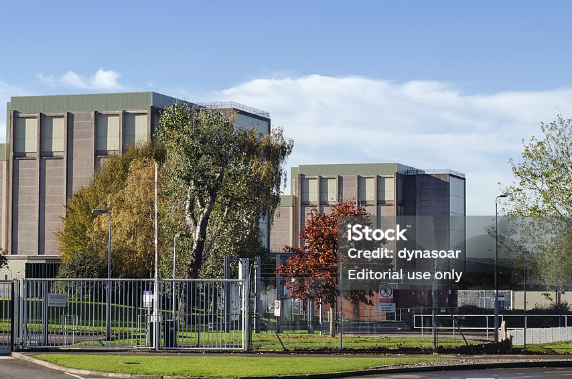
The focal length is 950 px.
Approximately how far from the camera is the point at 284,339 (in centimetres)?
3258

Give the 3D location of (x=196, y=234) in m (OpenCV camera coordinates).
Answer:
(-4.54, 2.30, 48.00)

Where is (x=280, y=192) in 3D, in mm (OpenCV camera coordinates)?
(-370, 195, 61323)

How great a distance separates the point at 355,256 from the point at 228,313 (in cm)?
729

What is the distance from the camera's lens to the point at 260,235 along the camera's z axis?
59.5 m

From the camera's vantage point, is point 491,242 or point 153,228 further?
point 153,228

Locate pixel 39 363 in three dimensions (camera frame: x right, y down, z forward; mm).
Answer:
(-6848, 4836, 26272)

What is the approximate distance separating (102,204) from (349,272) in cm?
4140

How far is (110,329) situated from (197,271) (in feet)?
42.7

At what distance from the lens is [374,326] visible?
34.4 meters

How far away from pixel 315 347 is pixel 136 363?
8.14 meters

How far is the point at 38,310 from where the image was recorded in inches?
1234

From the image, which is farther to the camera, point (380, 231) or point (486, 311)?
point (486, 311)

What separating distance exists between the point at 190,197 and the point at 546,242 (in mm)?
18151

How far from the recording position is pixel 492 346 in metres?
32.1

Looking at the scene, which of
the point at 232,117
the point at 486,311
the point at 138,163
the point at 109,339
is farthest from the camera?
the point at 138,163

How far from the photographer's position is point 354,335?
34.5 m

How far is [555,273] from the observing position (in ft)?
124

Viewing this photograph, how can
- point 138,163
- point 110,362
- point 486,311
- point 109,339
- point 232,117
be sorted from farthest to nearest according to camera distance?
1. point 138,163
2. point 232,117
3. point 486,311
4. point 109,339
5. point 110,362

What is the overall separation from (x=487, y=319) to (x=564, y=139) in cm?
936

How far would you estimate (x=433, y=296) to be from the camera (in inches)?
1227

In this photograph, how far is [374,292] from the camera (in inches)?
1428

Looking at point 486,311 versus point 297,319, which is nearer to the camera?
point 297,319
